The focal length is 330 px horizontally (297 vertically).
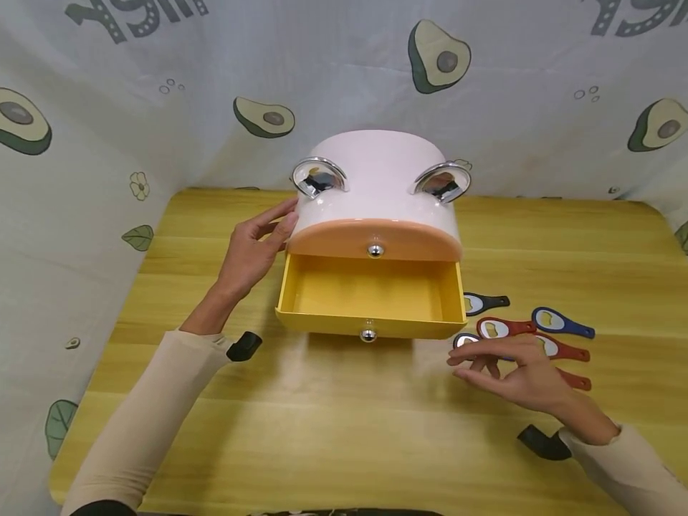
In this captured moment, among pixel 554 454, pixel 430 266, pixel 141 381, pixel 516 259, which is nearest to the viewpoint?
pixel 141 381

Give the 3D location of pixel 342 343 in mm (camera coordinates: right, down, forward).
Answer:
(-3, 154, 541)

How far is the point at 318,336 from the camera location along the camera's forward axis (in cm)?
54.8

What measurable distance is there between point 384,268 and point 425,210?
13.6 cm

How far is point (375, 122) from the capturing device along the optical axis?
533mm

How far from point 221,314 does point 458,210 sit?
49.1 centimetres

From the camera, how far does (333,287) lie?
1.578 feet

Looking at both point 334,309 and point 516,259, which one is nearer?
point 334,309

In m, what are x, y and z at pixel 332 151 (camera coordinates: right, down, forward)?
(-0.015, -0.155, 0.439)

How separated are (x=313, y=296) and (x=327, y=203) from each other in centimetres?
15.4

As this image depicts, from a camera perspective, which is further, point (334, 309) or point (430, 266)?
point (430, 266)

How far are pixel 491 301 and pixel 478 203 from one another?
228mm

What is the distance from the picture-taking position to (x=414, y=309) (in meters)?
0.459

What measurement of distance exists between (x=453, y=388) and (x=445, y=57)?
1.684 feet

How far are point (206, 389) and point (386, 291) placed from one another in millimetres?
311

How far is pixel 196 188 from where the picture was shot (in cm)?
70.8

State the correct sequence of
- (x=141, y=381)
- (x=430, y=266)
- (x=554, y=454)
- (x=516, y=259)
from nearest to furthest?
(x=141, y=381)
(x=554, y=454)
(x=430, y=266)
(x=516, y=259)

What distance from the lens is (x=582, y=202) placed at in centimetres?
66.8

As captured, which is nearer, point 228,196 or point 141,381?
point 141,381

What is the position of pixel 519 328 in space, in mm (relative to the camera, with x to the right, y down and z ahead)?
(281, 126, 537)

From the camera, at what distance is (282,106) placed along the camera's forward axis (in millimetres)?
532

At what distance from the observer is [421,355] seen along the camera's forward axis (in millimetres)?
532

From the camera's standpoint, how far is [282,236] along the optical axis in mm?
406
